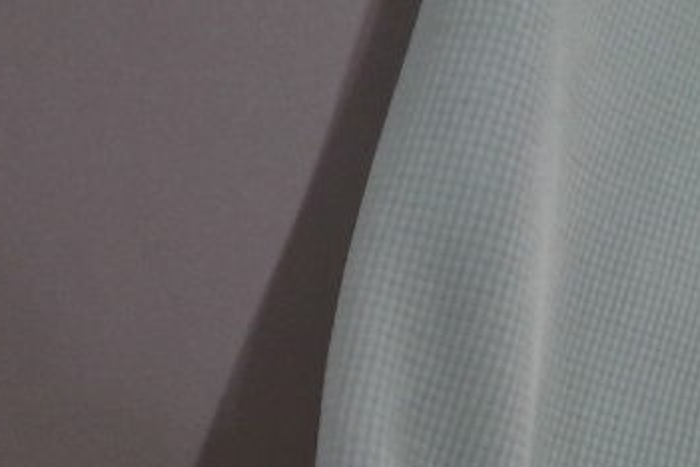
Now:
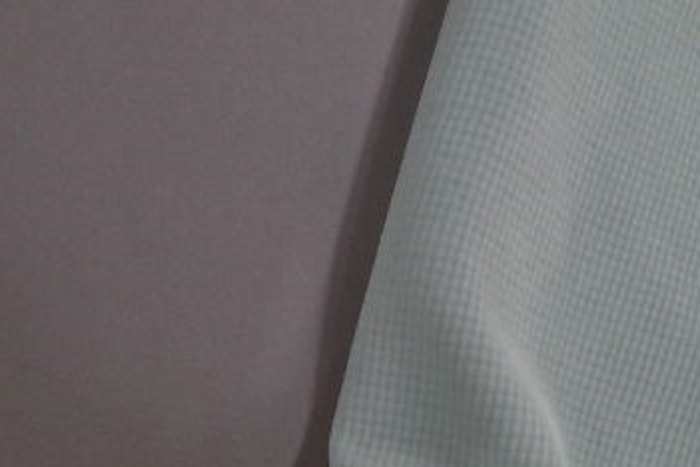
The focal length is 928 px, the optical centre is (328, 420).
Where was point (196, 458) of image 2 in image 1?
[204, 465]
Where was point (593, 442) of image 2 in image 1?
[601, 448]
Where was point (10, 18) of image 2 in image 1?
[19, 25]
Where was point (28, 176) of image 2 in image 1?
[37, 183]
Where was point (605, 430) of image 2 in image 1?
[613, 436]
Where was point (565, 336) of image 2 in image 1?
[573, 342]
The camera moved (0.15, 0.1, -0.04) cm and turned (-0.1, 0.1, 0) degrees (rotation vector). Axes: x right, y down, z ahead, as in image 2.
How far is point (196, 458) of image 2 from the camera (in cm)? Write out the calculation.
Match in image 1: (204, 465)
Lens distortion: small
Without the rotation = (204, 465) rotated by (0.1, -0.1, 0) degrees = (202, 463)
Parallax in x = 202 - 196 = 6 px, too small to triangulate
Estimated depth ≈ 18.0 cm
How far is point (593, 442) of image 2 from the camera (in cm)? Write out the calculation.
Match in image 1: (601, 448)
Lens distortion: small
Without the rotation = (601, 448) rotated by (0.1, -0.1, 0) degrees = (599, 446)
Parallax in x = 599 - 593 = 6 px, too small to triangulate
Estimated depth ≈ 19.6 cm
